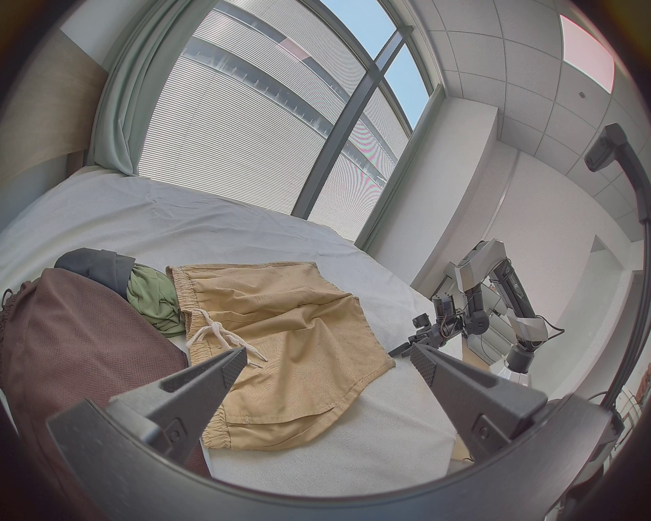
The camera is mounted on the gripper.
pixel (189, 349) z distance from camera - 0.176 metres.
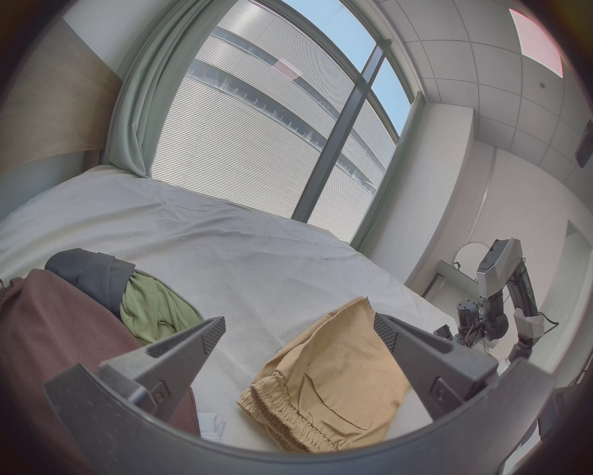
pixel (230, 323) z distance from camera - 0.232 metres.
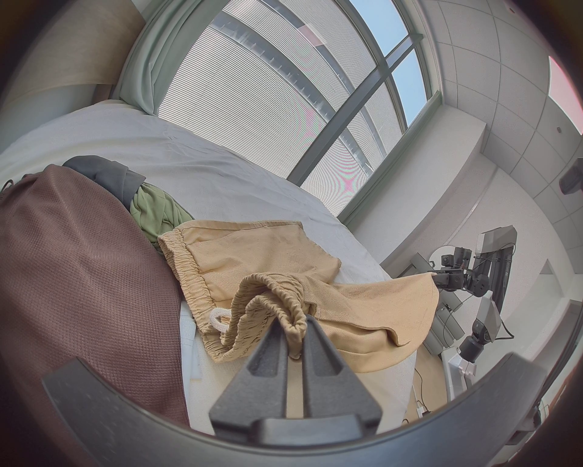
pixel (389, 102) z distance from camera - 1.363 metres.
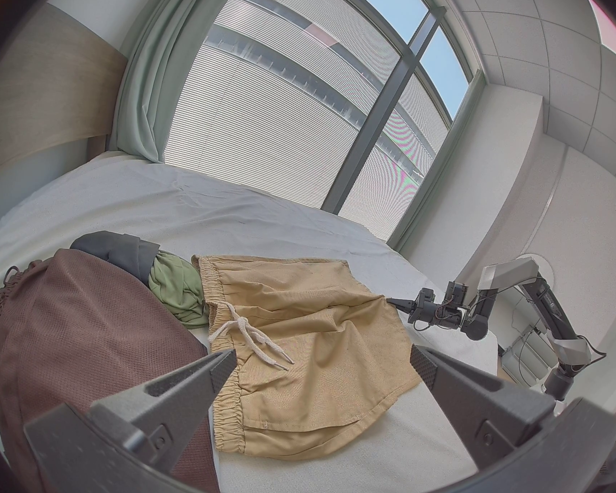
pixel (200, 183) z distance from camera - 0.782 metres.
